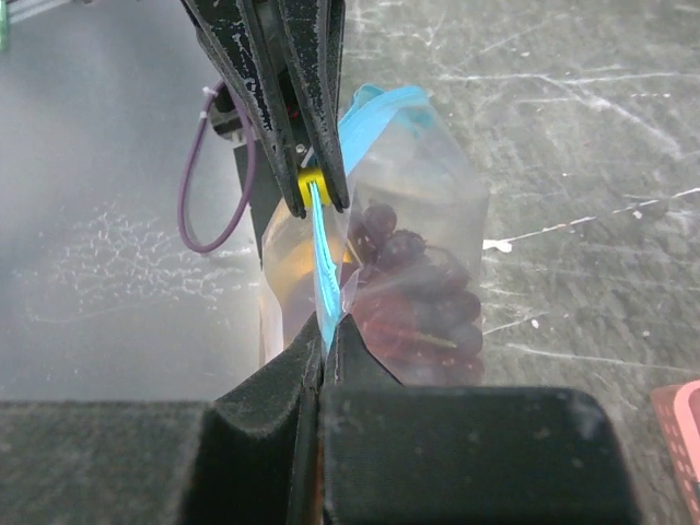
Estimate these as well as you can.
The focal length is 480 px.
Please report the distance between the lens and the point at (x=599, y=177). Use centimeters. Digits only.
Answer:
46.0
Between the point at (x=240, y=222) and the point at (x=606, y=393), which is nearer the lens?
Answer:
point at (x=606, y=393)
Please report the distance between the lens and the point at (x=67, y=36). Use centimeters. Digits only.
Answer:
65.5
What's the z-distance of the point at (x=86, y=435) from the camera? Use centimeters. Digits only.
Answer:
3.2
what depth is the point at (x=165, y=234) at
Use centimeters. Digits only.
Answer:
54.9
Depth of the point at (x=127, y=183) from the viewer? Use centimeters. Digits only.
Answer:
57.6
